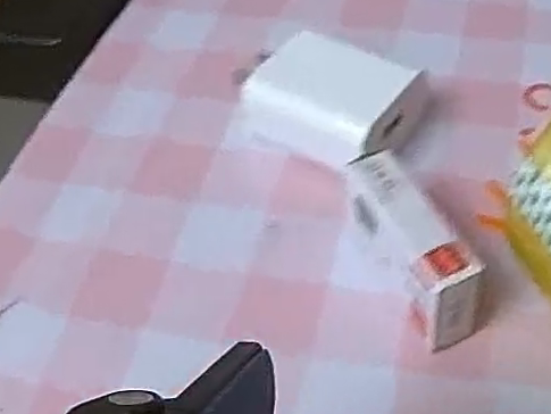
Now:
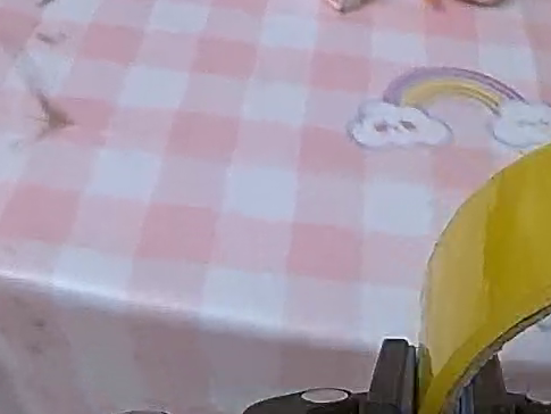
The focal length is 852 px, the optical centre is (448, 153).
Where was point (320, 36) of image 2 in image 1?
[398, 413]
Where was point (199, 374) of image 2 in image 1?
out of view
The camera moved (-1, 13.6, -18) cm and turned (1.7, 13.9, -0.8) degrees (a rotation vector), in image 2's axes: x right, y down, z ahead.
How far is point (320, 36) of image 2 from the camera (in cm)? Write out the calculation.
Match in image 1: (398, 413)
Lens distortion: too large to triangulate
Estimated depth ≈ 40.2 cm
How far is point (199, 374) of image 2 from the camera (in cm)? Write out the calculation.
Match in image 1: out of view, so can't triangulate
Estimated depth ≈ 28.6 cm
